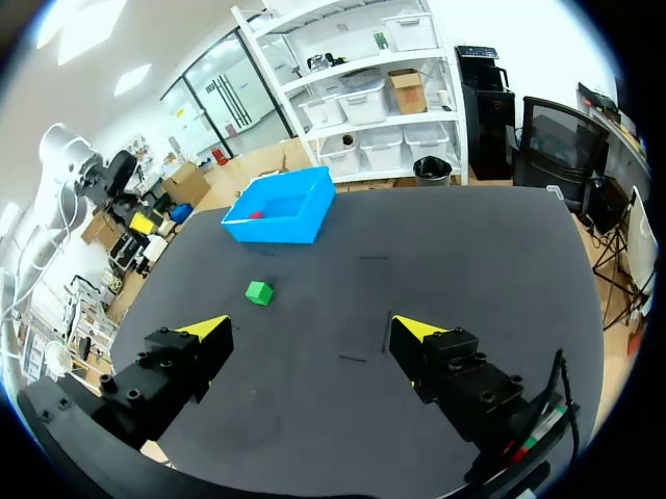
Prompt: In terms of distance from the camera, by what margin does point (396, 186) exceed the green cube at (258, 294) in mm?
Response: By about 1210 mm.

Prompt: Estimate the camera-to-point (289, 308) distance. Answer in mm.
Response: Approximately 339 mm.

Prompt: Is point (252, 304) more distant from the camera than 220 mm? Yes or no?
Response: Yes

